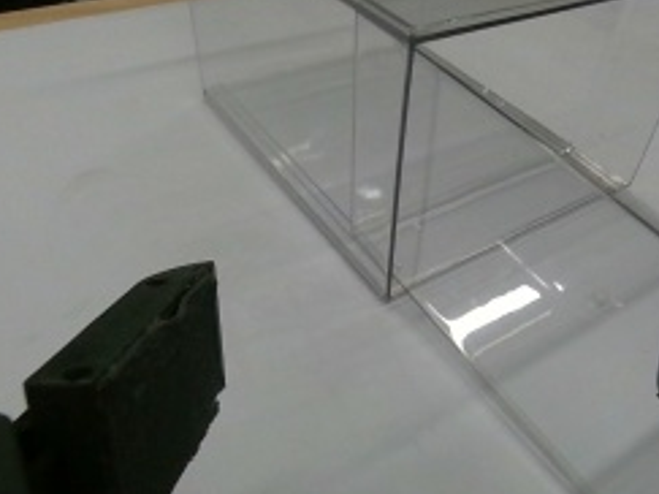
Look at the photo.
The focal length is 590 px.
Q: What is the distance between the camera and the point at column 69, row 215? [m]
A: 0.276
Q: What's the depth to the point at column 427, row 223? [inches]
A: 10.7
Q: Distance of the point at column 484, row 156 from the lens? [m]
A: 0.285
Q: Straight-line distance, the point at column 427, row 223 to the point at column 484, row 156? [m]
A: 0.048
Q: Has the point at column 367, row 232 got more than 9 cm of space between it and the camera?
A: Yes.
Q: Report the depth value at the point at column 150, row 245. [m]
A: 0.262
